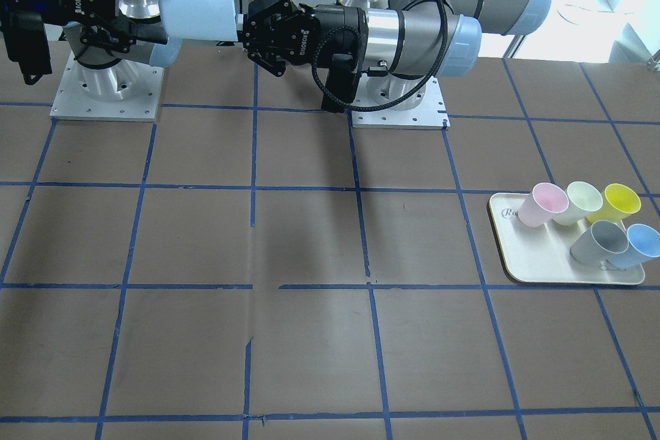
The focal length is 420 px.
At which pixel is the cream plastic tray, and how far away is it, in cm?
(543, 253), 91.4 cm
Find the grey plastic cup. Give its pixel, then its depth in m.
(604, 241), 0.888 m
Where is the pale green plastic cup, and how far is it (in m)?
(583, 197), 0.932 m
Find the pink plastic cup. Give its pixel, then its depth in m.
(545, 200), 0.936 m
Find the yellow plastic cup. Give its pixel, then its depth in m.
(618, 201), 0.931 m
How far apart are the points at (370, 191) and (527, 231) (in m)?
0.358
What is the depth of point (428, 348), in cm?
80.6
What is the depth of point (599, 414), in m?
0.761
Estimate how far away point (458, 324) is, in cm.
83.3
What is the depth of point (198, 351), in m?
0.786
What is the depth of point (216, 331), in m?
0.801
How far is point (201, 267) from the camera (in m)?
0.868
